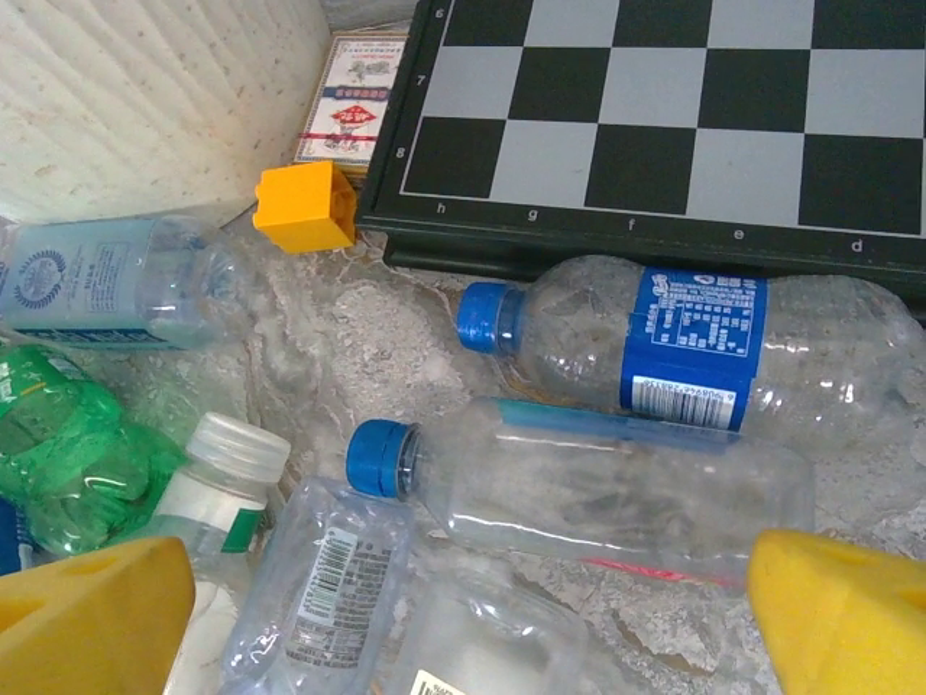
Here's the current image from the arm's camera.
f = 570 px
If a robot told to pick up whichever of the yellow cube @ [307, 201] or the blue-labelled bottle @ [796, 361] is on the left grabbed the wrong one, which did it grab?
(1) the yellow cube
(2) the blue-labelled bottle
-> (2)
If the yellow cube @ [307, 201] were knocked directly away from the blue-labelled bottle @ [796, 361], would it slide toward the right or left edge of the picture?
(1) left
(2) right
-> (1)
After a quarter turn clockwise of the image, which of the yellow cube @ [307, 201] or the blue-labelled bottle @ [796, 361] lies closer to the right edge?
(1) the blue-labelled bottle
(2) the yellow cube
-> (2)
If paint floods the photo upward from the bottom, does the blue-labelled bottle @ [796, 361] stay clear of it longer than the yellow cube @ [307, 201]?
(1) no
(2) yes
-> (1)
